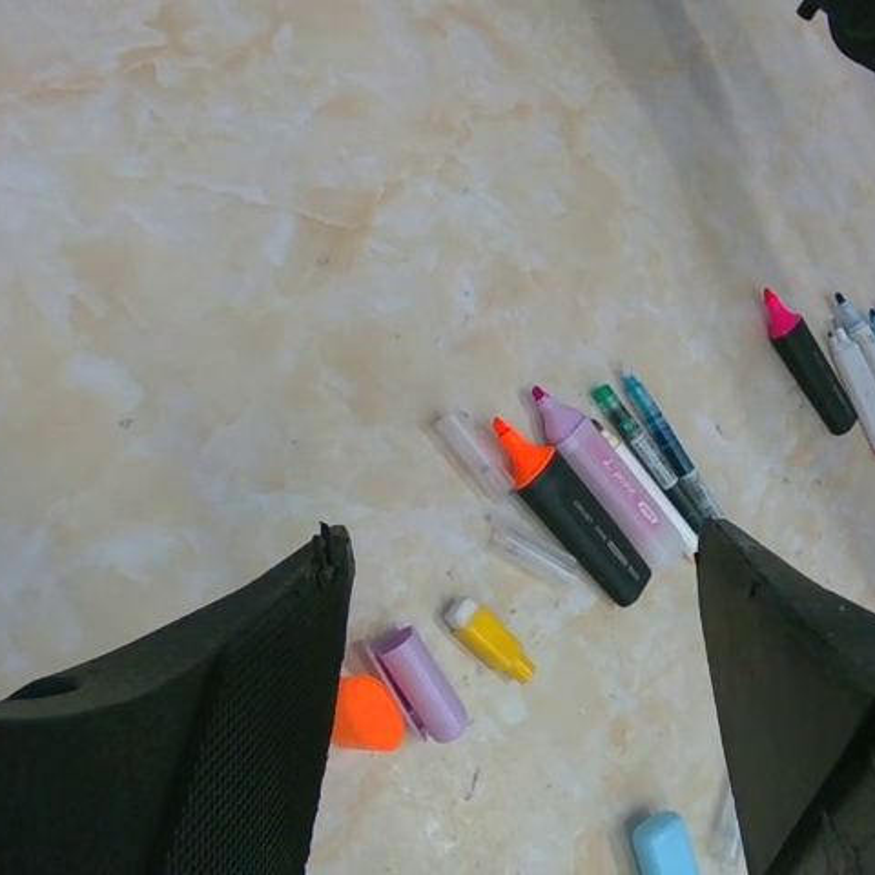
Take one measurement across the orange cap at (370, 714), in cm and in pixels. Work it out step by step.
Actual span ~ 2.3 cm
Endpoints: (366, 750), (375, 678)
Span in the image = sqrt((375 - 366)**2 + (750 - 678)**2) = 73 px
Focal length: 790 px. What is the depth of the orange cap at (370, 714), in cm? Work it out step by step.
Distance = focal length * actual span / span in the image = 790 * 2.3 / 73 = 24.9 cm
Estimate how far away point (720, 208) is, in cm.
48.0
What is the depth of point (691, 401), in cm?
41.7
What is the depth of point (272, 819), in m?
0.100
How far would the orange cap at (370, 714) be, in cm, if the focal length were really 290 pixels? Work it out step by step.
Distance = focal length * actual span / span in the image = 290 * 2.3 / 73 = 9.1 cm
